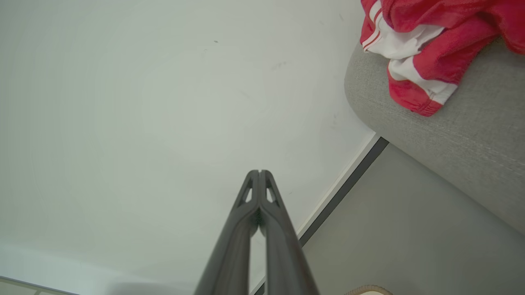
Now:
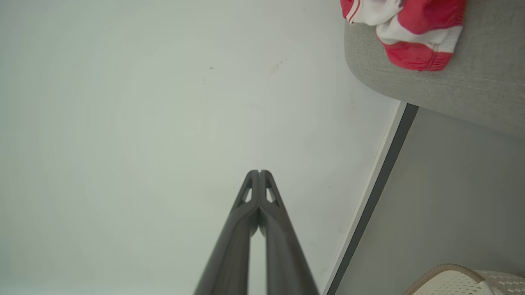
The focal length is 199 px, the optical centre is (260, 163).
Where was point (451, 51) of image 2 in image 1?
[442, 103]
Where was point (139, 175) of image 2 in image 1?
[99, 125]
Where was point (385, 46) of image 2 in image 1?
[390, 81]
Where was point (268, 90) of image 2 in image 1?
[264, 84]
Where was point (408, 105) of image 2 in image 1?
[381, 138]
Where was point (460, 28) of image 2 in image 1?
[456, 86]
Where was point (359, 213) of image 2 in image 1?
[308, 224]
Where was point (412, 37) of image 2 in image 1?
[419, 79]
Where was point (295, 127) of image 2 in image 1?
[277, 128]
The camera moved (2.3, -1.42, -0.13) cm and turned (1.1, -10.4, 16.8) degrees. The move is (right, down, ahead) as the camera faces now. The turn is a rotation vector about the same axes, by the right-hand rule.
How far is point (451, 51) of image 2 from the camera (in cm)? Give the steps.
Same point in image 1: (442, 103)
Lens distortion: too large to triangulate
Estimated depth ≈ 15.1 cm
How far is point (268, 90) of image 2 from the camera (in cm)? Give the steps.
Same point in image 1: (264, 84)
Lens distortion: small
Without the rotation = (264, 84) rotated by (-1.1, 10.4, -16.8) degrees = (277, 85)
Shift in x = 277 - 268 = 9 px, too small to triangulate
Estimated depth ≈ 52.8 cm
